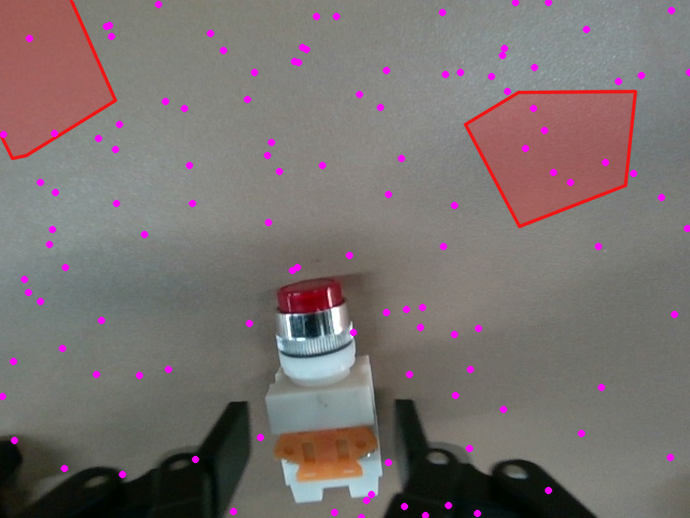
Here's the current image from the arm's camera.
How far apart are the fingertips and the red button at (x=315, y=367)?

3.1 centimetres, roughly.

